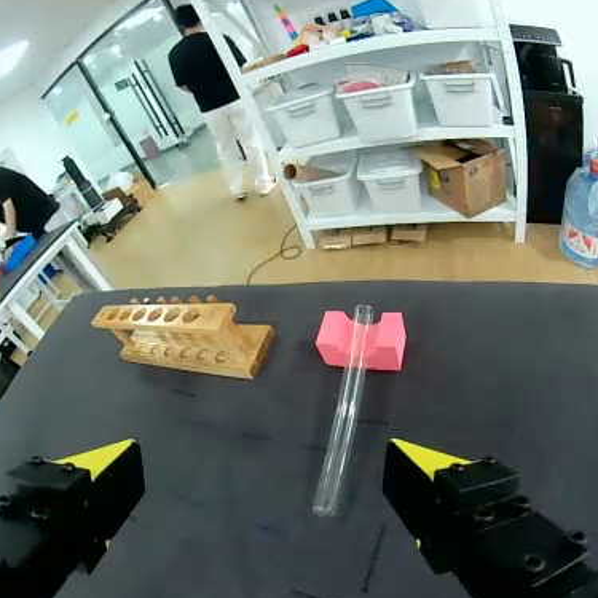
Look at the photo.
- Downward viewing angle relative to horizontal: 41°
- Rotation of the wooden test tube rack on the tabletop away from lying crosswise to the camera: 12°
